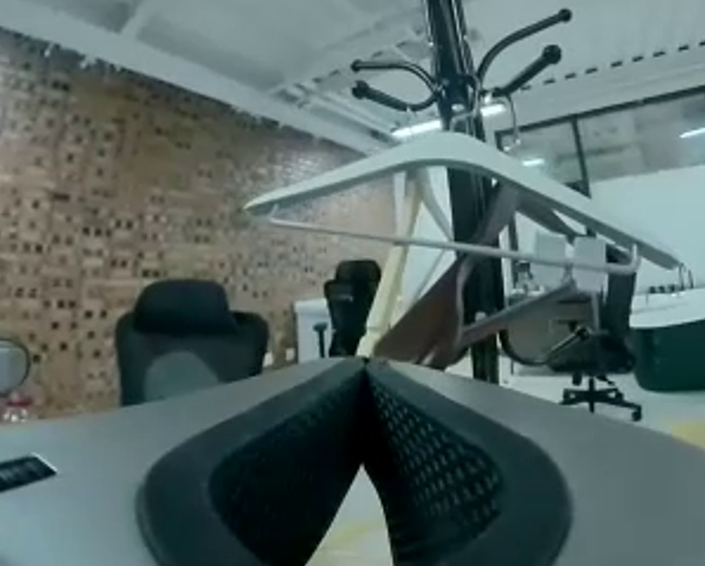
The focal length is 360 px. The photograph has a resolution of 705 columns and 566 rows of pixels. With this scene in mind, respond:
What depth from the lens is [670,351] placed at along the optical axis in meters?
2.675

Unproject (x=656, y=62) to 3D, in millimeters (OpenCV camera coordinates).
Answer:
(3936, -2488, 3126)

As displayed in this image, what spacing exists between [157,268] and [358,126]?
347.2 cm

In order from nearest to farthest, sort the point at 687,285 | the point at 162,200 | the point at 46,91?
the point at 46,91, the point at 162,200, the point at 687,285

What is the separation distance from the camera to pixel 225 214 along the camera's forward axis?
329.8cm

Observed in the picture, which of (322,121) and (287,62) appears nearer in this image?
(287,62)

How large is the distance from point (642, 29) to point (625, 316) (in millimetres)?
3087

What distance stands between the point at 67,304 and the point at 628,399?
456.0 centimetres

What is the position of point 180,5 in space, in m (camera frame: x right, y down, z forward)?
(-1.507, -2.226, 2.257)

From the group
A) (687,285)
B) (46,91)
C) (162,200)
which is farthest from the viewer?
(687,285)

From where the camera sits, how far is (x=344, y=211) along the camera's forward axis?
4.762m

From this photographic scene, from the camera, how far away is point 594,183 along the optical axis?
4.339 metres

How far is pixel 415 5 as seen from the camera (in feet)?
7.827

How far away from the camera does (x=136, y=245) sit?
2632 mm

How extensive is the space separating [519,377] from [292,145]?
3757 mm

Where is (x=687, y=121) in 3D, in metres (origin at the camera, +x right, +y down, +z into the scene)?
(4.578, -1.819, 3.446)

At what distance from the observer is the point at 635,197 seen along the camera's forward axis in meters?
4.053

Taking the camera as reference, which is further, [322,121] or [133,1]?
[322,121]

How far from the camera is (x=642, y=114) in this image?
3.785 metres

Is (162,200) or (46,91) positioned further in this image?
(162,200)

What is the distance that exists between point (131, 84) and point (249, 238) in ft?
5.938

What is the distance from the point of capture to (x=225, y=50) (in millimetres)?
3017

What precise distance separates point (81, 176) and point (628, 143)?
621.7 centimetres
